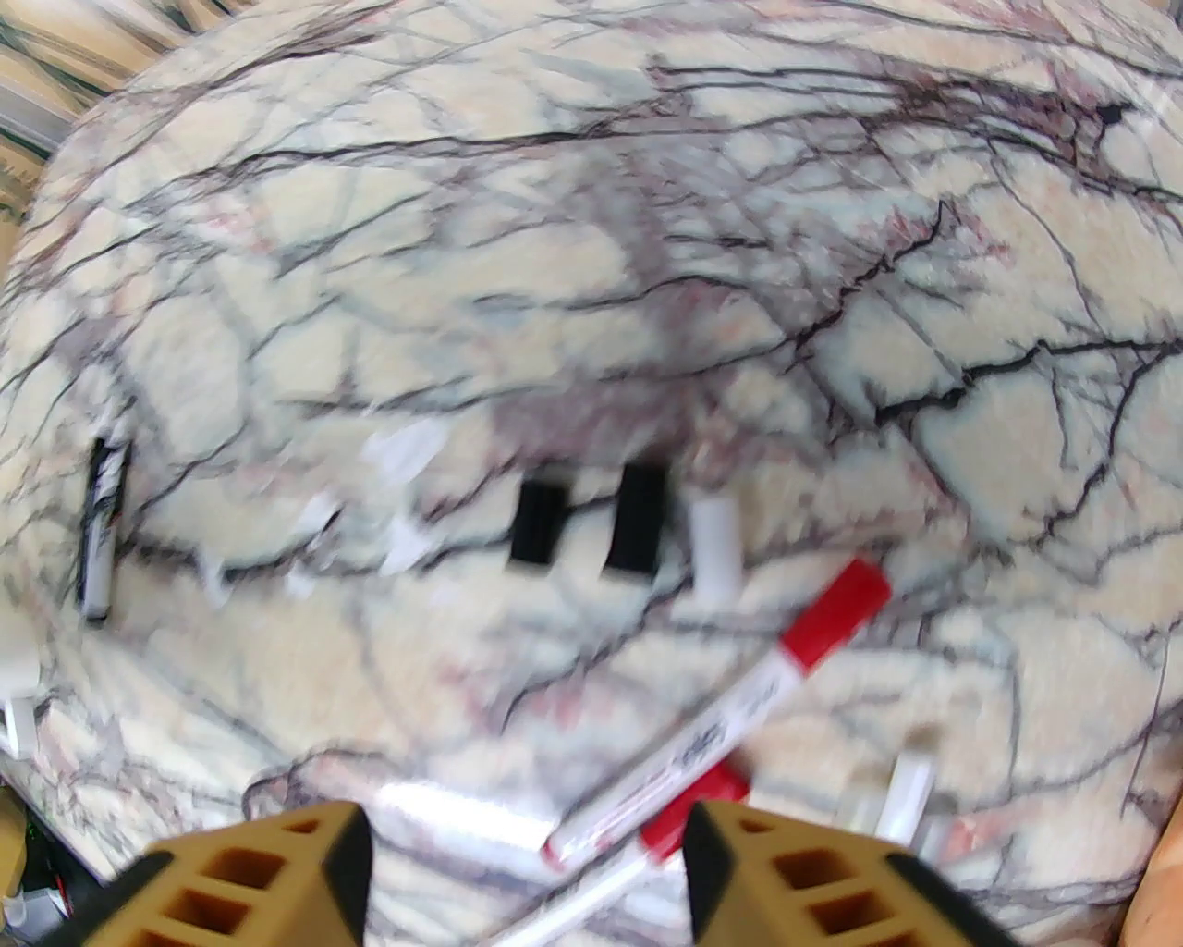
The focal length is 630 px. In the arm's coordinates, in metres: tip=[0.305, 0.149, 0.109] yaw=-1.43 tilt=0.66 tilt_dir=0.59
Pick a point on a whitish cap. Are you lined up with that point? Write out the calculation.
Whitish cap: at (717, 547)
Going straight down, the gripper lands at: (653, 666)
Offset right in the picture ≈ 0.022 m
Offset up in the picture ≈ 0.038 m
Picture right, in the arm's axes = (cos(yaw), sin(yaw)) = (cos(-1.43), sin(-1.43)) = (0.140, -0.990)
Picture up, in the arm's axes = (-sin(yaw), cos(yaw)) = (0.990, 0.140)
Move = offset right × picture right + offset up × picture up = 0.022 × (0.140, -0.990) + 0.038 × (0.990, 0.140) = (0.041, -0.016) m
Target = tip + move = (0.305, 0.149) + (0.041, -0.016) = (0.346, 0.133) m
Distance to move = √(0.041² + (-0.016)²) = 0.044 m
Lined up (within 0.02 m)? 0.044 ≥ 0.02, so no
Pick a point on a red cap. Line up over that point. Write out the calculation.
Red cap: at (837, 610)
Going straight down, the gripper lands at: (653, 666)
Offset right in the picture ≈ 0.058 m
Offset up in the picture ≈ 0.018 m
Picture right, in the arm's axes = (cos(yaw), sin(yaw)) = (cos(-1.43), sin(-1.43)) = (0.140, -0.990)
Picture up, in the arm's axes = (-sin(yaw), cos(yaw)) = (0.990, 0.140)
Move = offset right × picture right + offset up × picture up = 0.058 × (0.140, -0.990) + 0.018 × (0.990, 0.140) = (0.026, -0.055) m
Target = tip + move = (0.305, 0.149) + (0.026, -0.055) = (0.331, 0.094) m
Distance to move = √(0.026² + (-0.055)²) = 0.061 m
Already lined up (within 0.02 m)? 0.061 ≥ 0.02, so no
